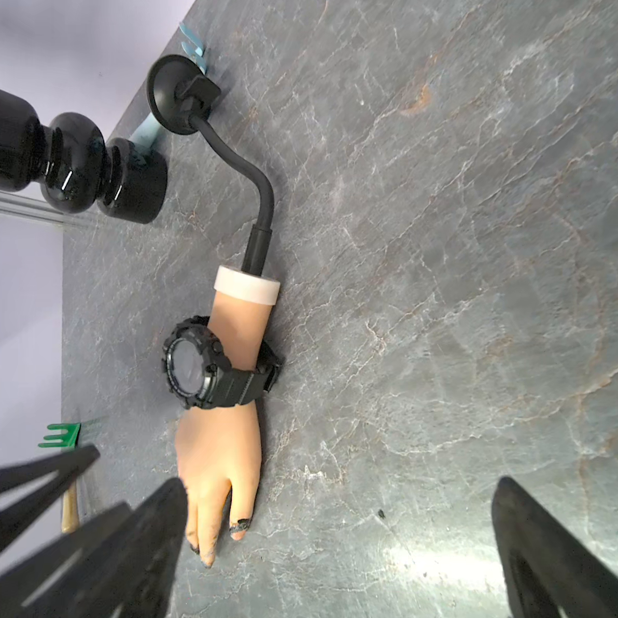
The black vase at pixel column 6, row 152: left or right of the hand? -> left
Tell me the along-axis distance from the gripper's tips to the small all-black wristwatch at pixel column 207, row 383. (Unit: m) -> 0.126 m
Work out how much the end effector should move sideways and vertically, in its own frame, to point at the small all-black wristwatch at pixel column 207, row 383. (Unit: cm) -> 8.9 cm left, 6.3 cm down
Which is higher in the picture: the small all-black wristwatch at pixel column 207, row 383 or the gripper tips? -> the small all-black wristwatch at pixel column 207, row 383
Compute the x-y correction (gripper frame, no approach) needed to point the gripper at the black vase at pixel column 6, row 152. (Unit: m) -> 0.323 m left, 0.059 m up
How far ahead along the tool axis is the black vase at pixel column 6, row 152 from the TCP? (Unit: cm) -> 29.8 cm
